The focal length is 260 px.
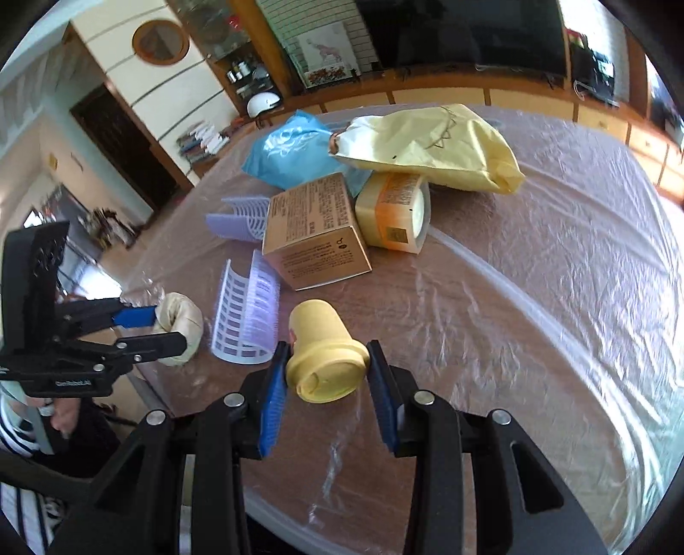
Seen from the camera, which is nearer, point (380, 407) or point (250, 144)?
point (380, 407)

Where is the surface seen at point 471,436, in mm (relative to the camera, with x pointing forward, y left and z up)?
(64, -44, -46)

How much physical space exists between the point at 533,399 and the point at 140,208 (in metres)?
3.721

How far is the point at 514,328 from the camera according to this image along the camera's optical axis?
0.387 feet

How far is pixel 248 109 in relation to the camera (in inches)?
64.63

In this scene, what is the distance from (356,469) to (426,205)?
168mm

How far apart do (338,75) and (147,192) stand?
2598 mm

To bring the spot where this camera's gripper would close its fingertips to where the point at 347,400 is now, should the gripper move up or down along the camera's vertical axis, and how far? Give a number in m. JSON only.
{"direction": "down", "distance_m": 0.024}

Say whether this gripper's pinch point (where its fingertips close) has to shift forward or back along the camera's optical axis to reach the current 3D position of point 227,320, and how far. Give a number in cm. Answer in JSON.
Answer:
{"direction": "forward", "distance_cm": 4.3}

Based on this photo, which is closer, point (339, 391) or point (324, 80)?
point (339, 391)

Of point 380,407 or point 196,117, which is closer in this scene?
point 380,407

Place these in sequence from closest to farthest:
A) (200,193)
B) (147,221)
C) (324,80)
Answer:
1. (200,193)
2. (324,80)
3. (147,221)

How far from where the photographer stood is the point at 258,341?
14.2 centimetres

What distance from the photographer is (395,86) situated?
1151 mm

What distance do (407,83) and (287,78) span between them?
1.016 m

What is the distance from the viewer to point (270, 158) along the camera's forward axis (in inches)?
8.64

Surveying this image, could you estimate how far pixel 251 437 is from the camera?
0.066 meters

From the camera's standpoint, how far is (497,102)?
954 millimetres

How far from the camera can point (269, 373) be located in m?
0.095

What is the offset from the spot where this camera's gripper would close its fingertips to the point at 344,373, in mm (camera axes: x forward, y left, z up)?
(-27, -5, 2)

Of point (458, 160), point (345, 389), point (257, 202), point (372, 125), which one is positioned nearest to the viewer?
point (345, 389)

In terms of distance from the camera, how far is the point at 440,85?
1.033m

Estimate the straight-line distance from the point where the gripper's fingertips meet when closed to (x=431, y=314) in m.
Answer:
0.062

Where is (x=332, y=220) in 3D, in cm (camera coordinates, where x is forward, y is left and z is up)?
(14.4, -0.2, 3.8)

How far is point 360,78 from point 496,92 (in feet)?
3.108

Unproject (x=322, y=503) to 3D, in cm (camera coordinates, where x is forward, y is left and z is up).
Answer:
(10.6, 0.3, -11.5)

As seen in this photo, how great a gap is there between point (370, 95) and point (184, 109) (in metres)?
1.376
